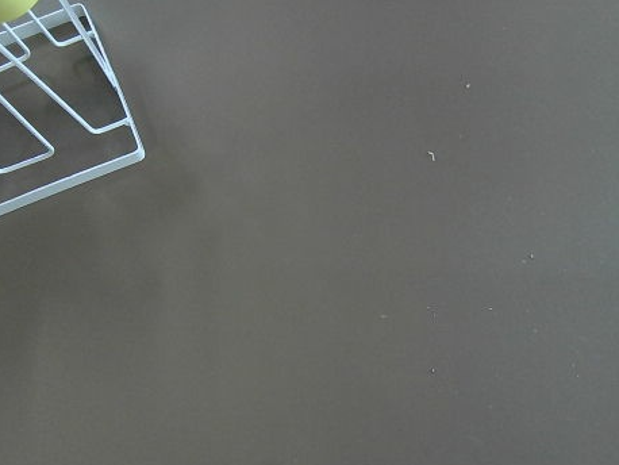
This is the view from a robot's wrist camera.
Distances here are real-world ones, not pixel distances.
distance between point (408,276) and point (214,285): 14 centimetres
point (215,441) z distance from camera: 41 centimetres
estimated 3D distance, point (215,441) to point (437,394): 15 centimetres
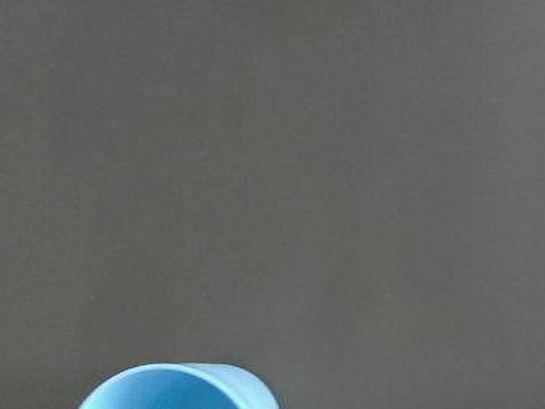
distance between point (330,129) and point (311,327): 9 centimetres
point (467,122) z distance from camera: 31 centimetres
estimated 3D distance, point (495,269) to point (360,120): 9 centimetres
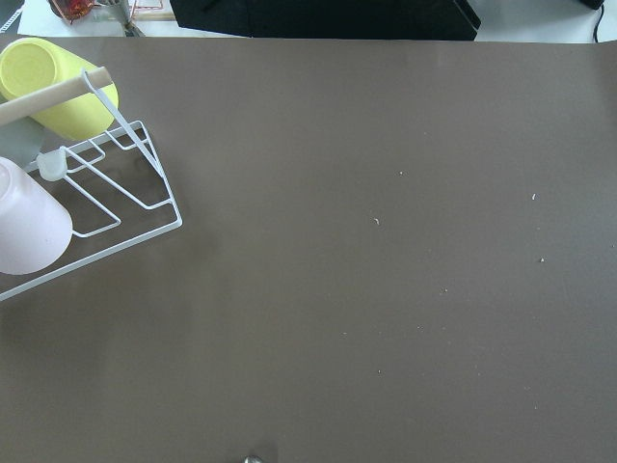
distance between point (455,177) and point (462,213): 4 centimetres
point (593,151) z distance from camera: 51 centimetres
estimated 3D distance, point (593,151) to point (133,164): 52 centimetres
